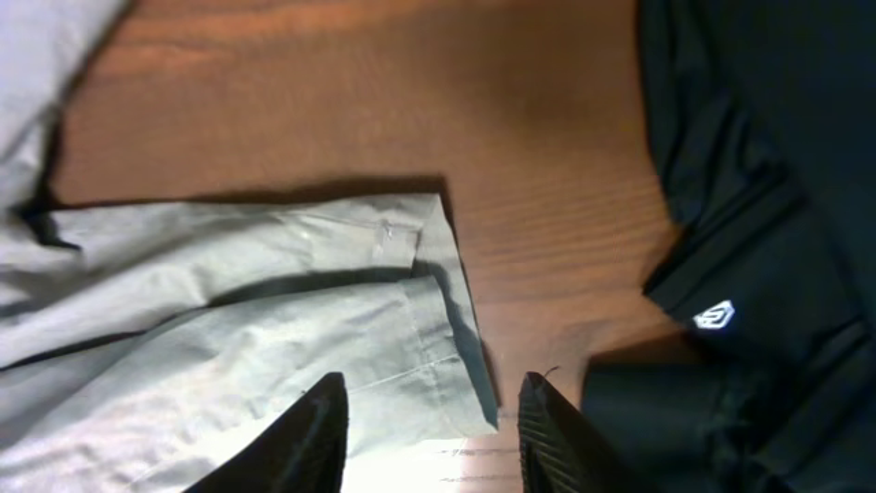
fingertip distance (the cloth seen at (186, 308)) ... 8.9 inches
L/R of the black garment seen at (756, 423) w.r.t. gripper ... Right
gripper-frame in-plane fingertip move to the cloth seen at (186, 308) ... 5.9 inches left / 2.9 inches down
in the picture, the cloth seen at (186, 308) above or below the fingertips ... Above
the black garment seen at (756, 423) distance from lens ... 8.1 inches
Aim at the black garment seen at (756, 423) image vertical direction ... Down
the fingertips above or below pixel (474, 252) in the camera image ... Below
